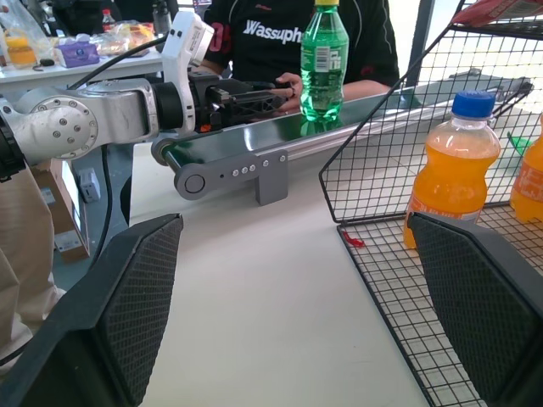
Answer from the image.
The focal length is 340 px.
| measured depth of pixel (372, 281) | 31 cm |
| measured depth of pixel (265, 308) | 29 cm |
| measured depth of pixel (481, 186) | 28 cm |
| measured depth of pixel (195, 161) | 37 cm |
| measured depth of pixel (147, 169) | 52 cm |
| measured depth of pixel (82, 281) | 6 cm |
